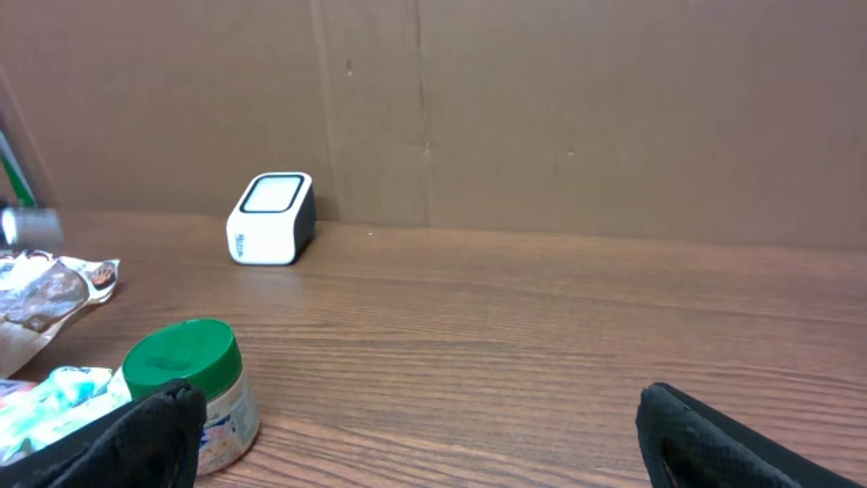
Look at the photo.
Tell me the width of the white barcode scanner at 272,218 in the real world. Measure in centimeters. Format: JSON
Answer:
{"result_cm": 11.3}
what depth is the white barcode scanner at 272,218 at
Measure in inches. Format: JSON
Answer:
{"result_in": 21.5}
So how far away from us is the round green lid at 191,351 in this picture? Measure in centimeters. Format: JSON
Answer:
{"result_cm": 27.7}
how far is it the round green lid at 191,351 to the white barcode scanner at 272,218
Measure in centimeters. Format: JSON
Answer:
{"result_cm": 29.0}
